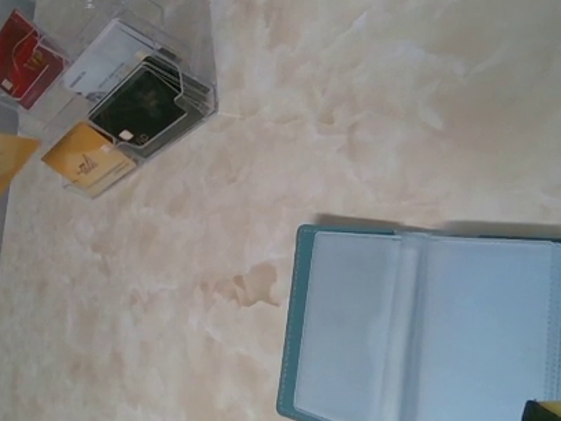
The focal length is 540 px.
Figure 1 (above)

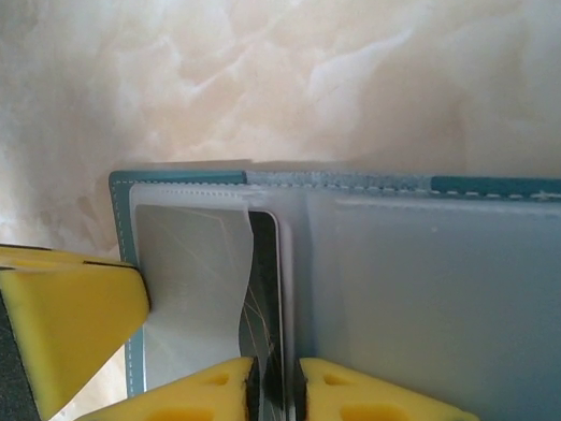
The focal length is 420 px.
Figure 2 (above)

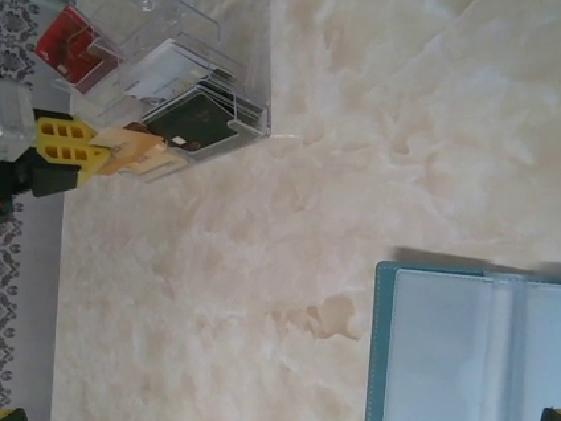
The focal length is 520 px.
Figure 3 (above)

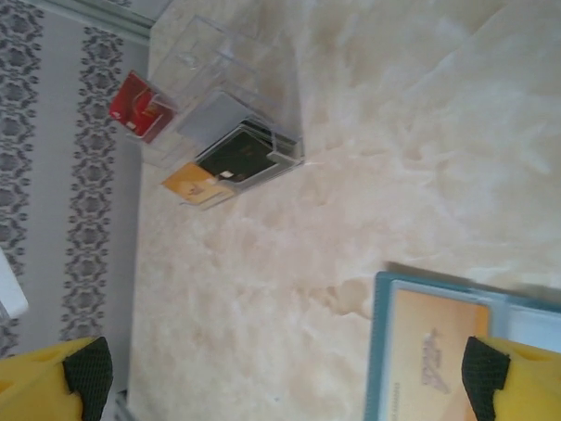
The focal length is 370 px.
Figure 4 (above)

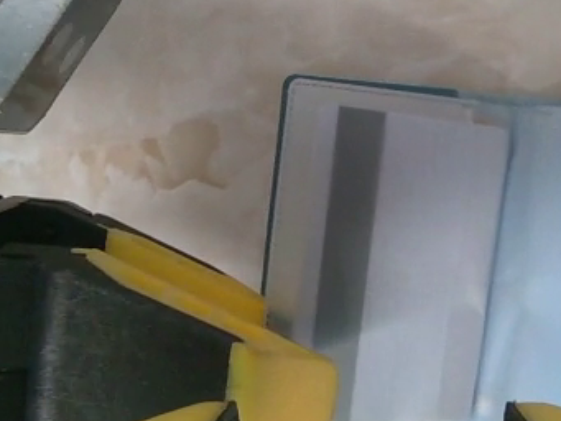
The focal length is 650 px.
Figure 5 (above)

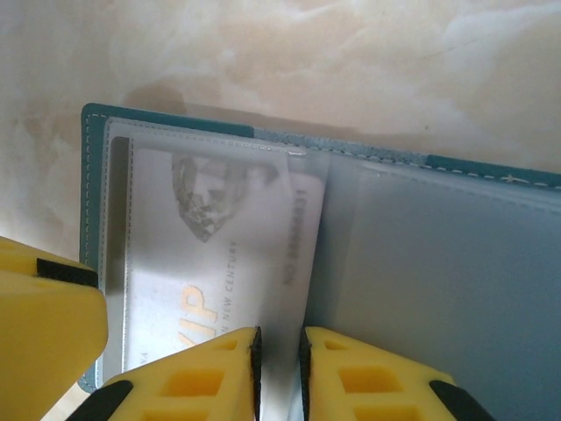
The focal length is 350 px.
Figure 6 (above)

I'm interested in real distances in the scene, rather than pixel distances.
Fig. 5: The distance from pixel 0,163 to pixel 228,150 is 135 millimeters.
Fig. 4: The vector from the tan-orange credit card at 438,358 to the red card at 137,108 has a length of 351 millimeters.
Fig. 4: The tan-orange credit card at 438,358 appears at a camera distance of 197 millimeters.
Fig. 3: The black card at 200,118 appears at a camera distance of 387 millimeters.
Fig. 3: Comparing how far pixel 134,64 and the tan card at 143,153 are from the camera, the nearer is pixel 134,64.
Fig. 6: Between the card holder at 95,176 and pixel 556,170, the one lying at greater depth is the card holder at 95,176.
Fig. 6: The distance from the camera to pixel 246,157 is 88 millimeters.
